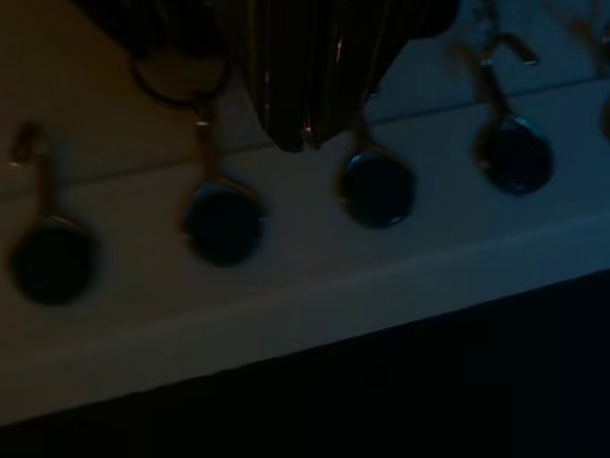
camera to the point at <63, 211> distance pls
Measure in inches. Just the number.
5.3
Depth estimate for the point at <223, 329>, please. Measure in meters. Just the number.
0.139
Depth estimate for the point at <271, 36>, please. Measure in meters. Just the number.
0.075
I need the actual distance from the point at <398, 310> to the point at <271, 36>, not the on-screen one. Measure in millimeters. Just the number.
94
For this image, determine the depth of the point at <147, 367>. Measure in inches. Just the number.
5.3
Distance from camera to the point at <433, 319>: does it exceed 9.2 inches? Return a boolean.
false
